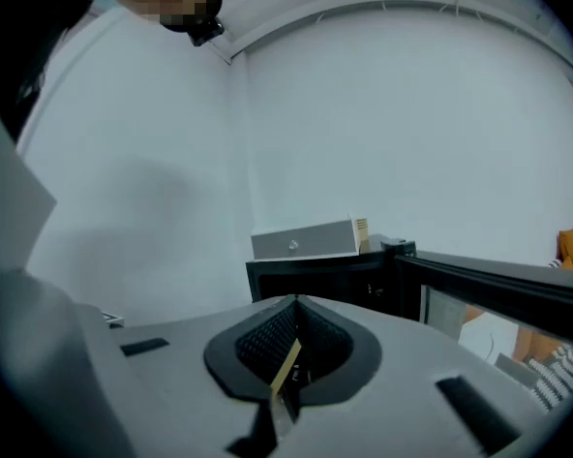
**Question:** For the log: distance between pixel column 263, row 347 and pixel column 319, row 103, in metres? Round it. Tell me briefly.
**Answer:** Roughly 0.94 m.

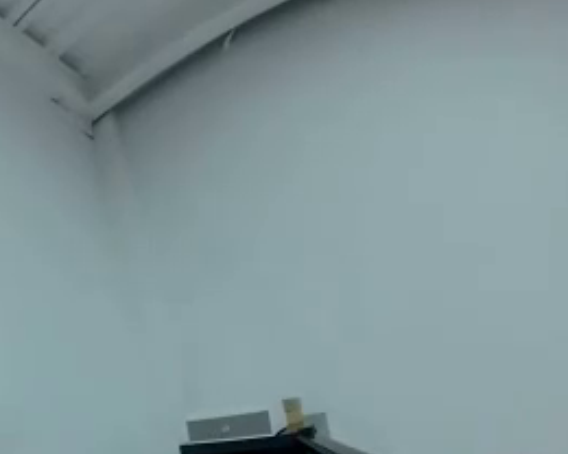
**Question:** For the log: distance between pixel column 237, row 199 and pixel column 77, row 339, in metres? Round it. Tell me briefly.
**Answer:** Roughly 0.86 m.

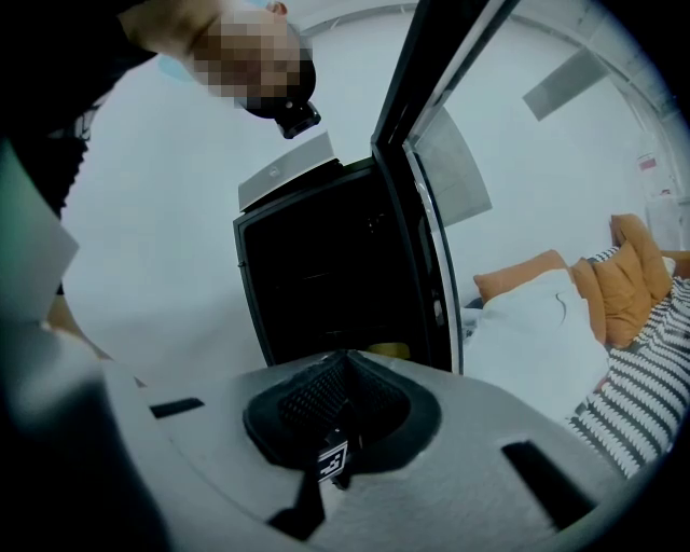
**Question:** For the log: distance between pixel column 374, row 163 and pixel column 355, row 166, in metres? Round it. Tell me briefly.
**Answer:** Roughly 0.04 m.

